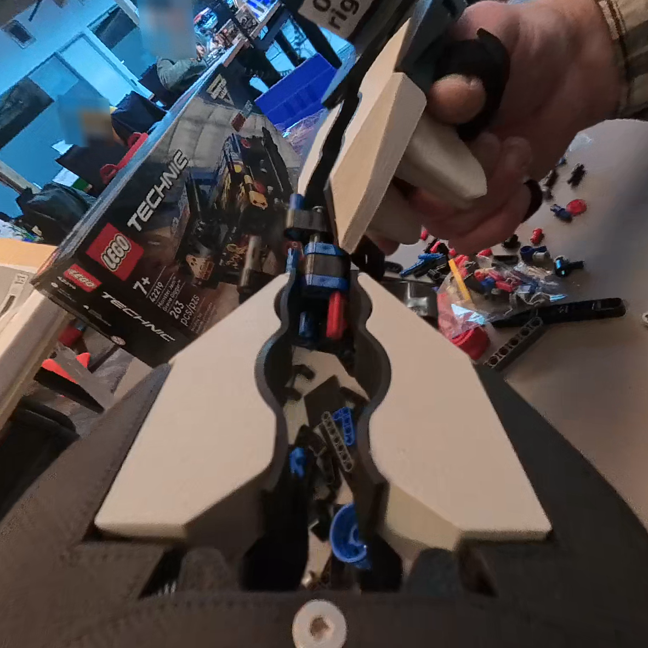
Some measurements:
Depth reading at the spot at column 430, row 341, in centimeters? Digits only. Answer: 10.1
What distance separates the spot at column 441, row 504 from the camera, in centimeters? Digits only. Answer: 6.6
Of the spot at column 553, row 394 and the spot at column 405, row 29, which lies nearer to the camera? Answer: spot at column 405, row 29
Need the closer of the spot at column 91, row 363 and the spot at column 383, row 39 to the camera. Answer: spot at column 383, row 39
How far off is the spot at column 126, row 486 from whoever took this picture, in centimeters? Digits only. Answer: 6.9
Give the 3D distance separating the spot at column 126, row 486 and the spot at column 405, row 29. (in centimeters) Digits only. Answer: 17.7
